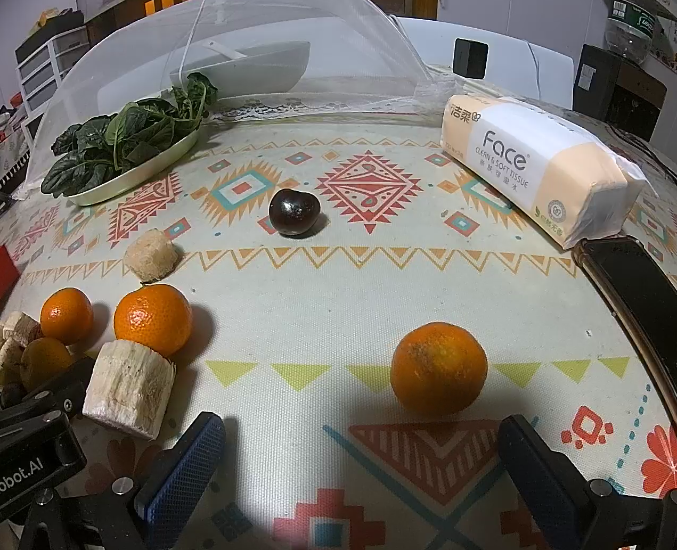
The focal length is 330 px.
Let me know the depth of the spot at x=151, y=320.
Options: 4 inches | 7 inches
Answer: 4 inches
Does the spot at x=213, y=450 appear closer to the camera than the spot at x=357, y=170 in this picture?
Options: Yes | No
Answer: Yes
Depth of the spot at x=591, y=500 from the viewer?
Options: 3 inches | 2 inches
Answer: 2 inches
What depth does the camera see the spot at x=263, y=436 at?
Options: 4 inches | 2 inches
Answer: 4 inches
